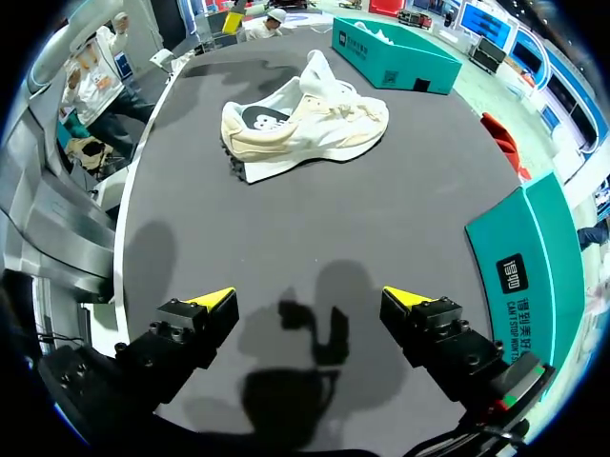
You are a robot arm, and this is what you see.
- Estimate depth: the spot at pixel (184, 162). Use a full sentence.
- The camera is separated from the spot at pixel (184, 162) by 13.0 in.
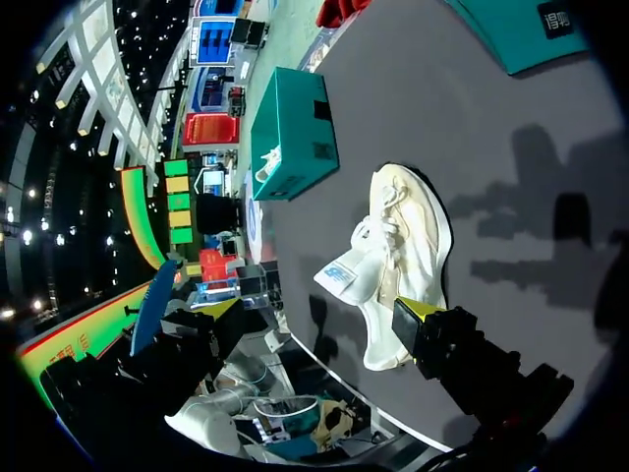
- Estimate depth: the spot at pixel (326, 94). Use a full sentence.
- The camera is separated from the spot at pixel (326, 94) by 18.7 in.
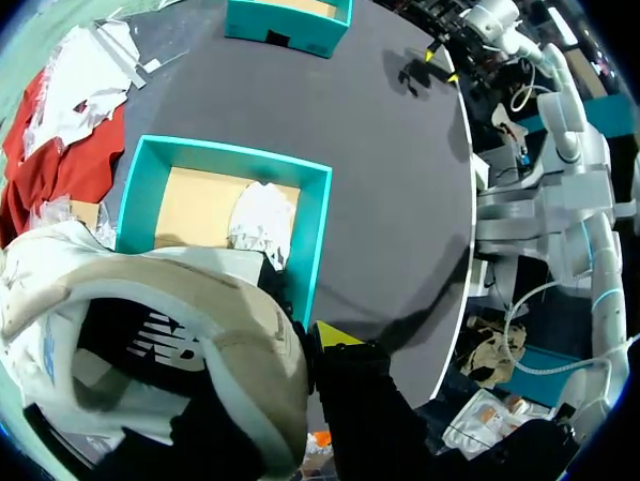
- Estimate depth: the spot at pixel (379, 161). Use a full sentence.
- The camera is separated from the spot at pixel (379, 161) by 20.8 in.
